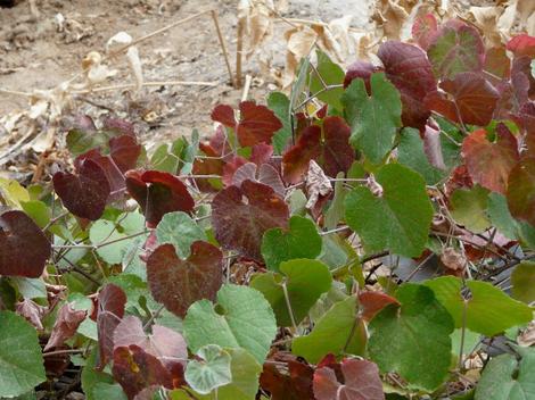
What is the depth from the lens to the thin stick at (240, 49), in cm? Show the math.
Edge pixels: (241, 18), (237, 88)
True size across the line of sight ≈ 22.4 cm
Apparent size = √((241 − 237)² + (88 − 18)²) = 70 px
Focal length ≈ 1640 px
Distance = focal length × true size / apparent size = 1640 × 22.4 / 70 = 524.8 cm
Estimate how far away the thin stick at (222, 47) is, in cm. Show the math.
Edge pixels: (213, 9), (233, 86)
True size across the line of sight ≈ 25.8 cm
Apparent size = √((233 − 213)² + (86 − 9)²) = 80 px
Distance = focal length × true size / apparent size = 1640 × 25.8 / 80 = 528.9 cm
